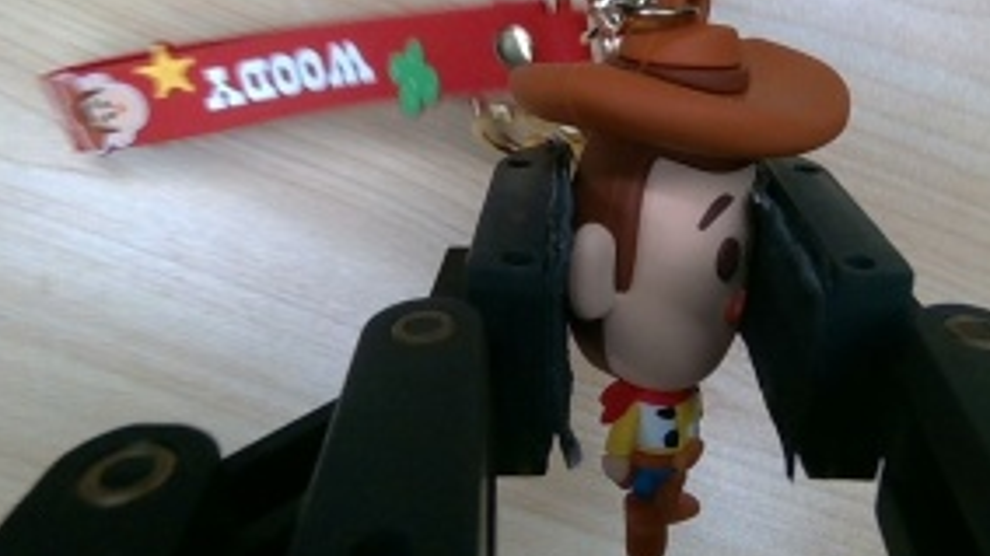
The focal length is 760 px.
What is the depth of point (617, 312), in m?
0.094
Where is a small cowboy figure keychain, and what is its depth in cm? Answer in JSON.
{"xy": [701, 103], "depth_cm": 8.5}
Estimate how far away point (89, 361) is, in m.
0.164
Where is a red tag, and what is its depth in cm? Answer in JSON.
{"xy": [159, 96], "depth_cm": 14.7}
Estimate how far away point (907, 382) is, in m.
0.072
